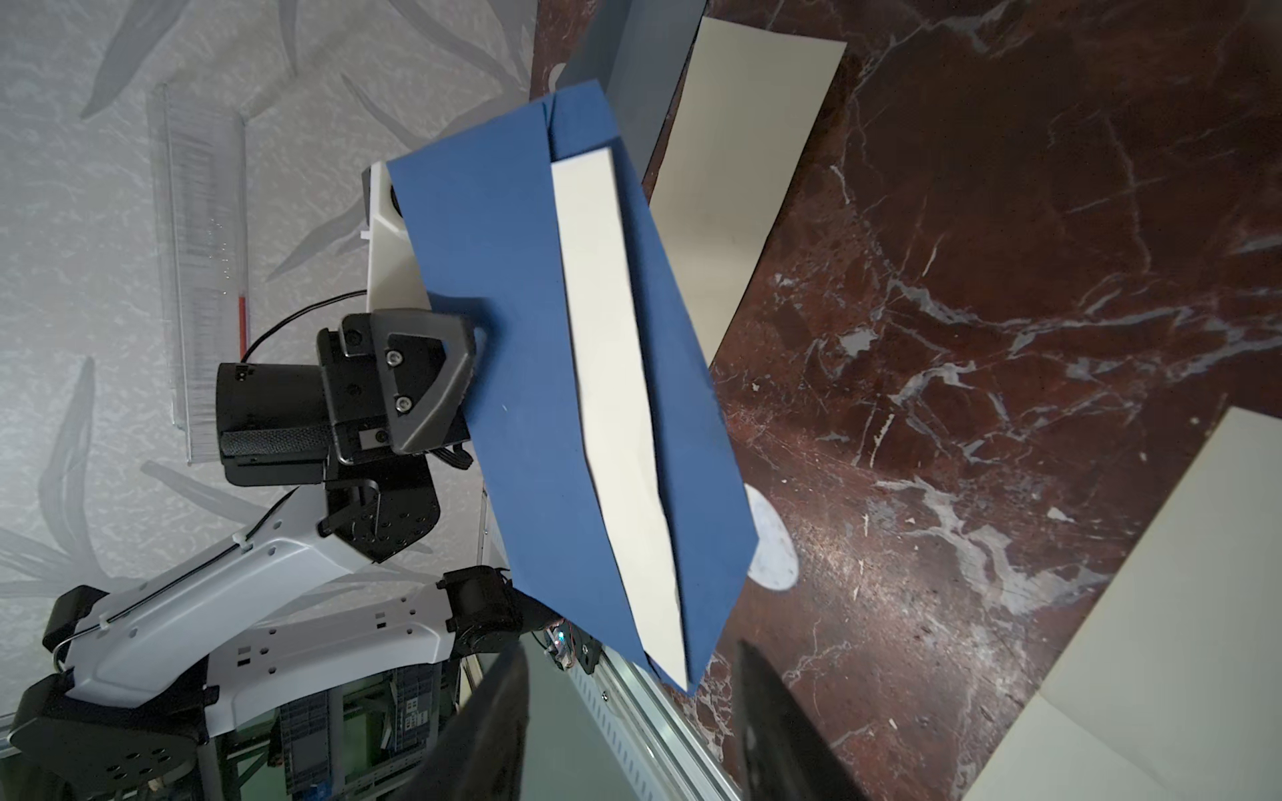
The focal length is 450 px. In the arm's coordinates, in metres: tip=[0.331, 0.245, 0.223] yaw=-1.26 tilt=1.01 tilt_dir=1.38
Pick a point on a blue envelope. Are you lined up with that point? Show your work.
Blue envelope: pixel (474, 185)
Spot straight below the gripper: (990, 506)
Error right in the picture ≈ -0.082 m
Error up in the picture ≈ 0.118 m
Picture right, in the arm's axes = (cos(yaw), sin(yaw)) = (cos(-1.26), sin(-1.26)) = (0.306, -0.952)
Picture up, in the arm's axes = (-sin(yaw), cos(yaw)) = (0.952, 0.306)
Move = error right * picture right + error up * picture up = -0.082 * (0.306, -0.952) + 0.118 * (0.952, 0.306) = (0.087, 0.114) m
New position = tip + move = (0.331, 0.245) + (0.087, 0.114) = (0.418, 0.359) m
Distance to move = sqrt(0.087^2 + 0.114^2) = 0.143 m
Lined up (within 0.02 m)? 0.143 >= 0.02, so no
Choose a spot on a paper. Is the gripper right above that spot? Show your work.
Paper: pixel (758, 76)
Spot straight below the gripper: (990, 506)
Error right in the picture ≈ -0.136 m
Error up in the picture ≈ 0.255 m
Picture right, in the arm's axes = (cos(yaw), sin(yaw)) = (cos(-1.26), sin(-1.26)) = (0.306, -0.952)
Picture up, in the arm's axes = (-sin(yaw), cos(yaw)) = (0.952, 0.306)
Move = error right * picture right + error up * picture up = -0.136 * (0.306, -0.952) + 0.255 * (0.952, 0.306) = (0.201, 0.208) m
New position = tip + move = (0.331, 0.245) + (0.201, 0.208) = (0.532, 0.453) m
Distance to move = sqrt(0.201^2 + 0.208^2) = 0.289 m
Lined up (within 0.02 m)? 0.289 >= 0.02, so no
